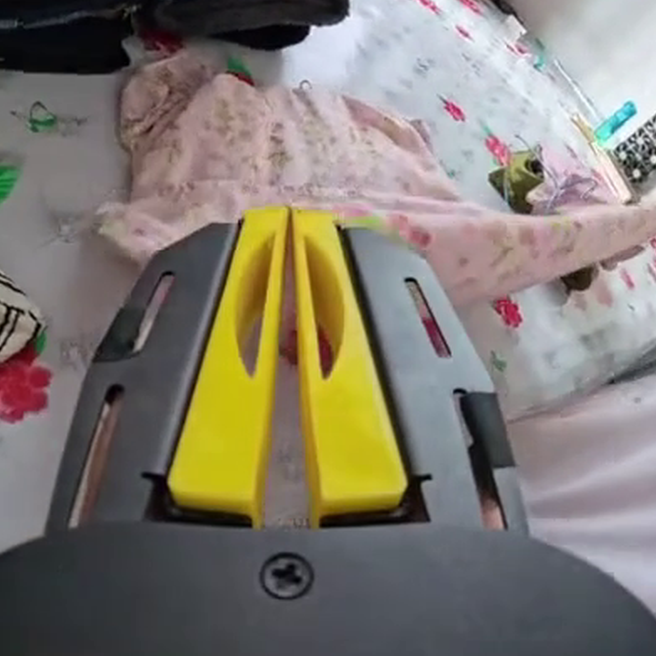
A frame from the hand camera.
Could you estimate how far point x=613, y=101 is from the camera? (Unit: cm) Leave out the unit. 209.1
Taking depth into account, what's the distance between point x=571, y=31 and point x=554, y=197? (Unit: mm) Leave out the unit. 1959
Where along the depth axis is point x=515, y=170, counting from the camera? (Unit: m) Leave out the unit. 1.100
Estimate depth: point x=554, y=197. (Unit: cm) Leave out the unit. 99.8
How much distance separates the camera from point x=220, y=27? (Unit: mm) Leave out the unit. 700
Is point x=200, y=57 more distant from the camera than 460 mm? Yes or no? Yes
